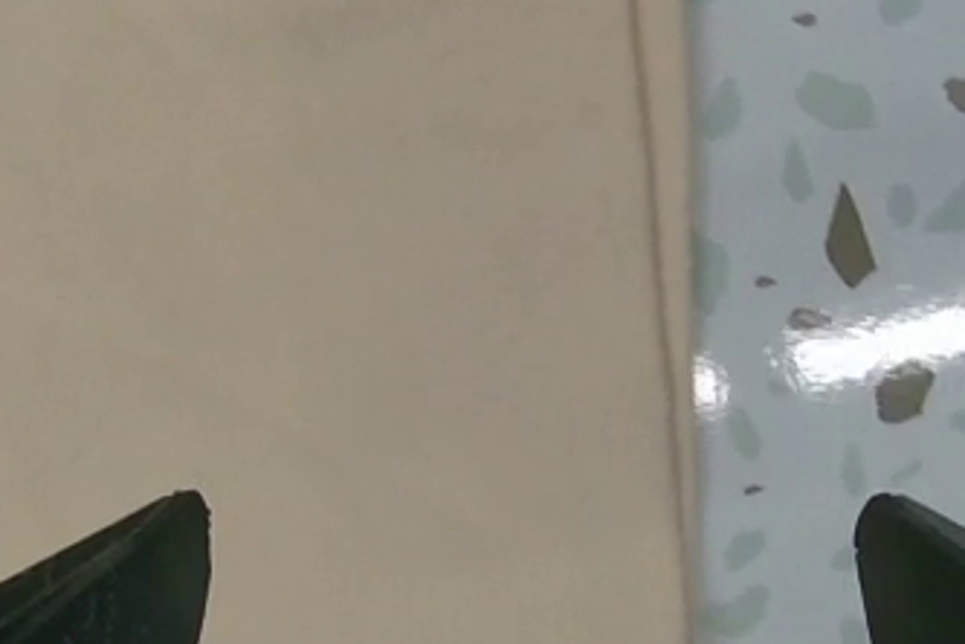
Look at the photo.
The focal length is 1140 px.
The horizontal offset in the image from the tool tip to the wrap near (172, 163) is 9.8 cm to the left.
Along the gripper's pointing direction, the wrap near (172, 163) lies ahead of the fingertips by 15.9 cm.
